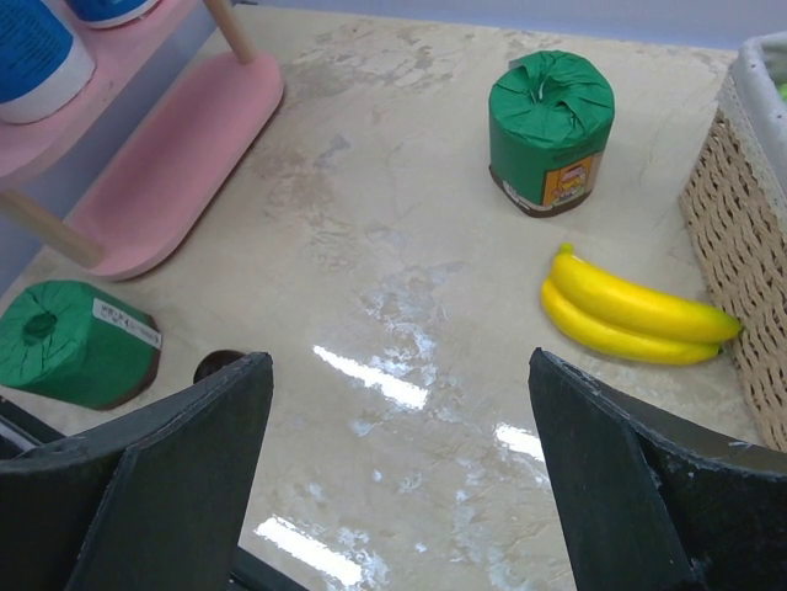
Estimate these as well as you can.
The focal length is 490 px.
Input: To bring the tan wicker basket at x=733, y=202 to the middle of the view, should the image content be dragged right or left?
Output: left
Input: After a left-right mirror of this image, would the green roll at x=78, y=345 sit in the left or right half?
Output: right
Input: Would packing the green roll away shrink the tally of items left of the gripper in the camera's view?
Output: yes
